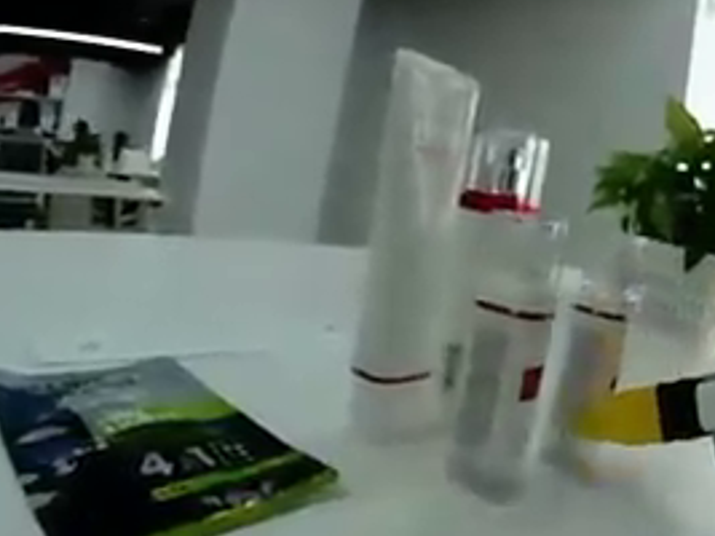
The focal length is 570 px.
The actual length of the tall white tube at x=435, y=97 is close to 18.2 centimetres.
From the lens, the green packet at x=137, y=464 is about 19.9 centimetres away.
